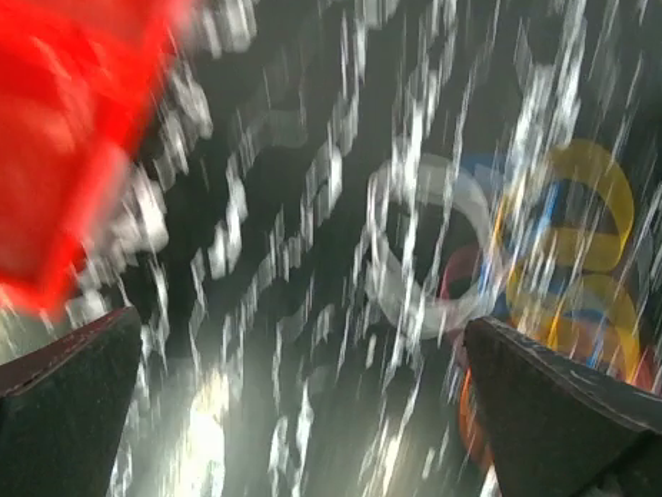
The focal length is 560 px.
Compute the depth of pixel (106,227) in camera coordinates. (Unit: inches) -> 12.7 in or so.
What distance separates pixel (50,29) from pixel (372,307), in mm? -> Around 249 mm, point to point.
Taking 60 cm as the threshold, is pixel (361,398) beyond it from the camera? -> no
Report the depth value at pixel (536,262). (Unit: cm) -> It's roughly 44.2 cm from the lens.
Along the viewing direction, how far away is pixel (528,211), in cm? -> I'd say 44.5 cm.
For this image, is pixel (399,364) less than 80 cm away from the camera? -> yes
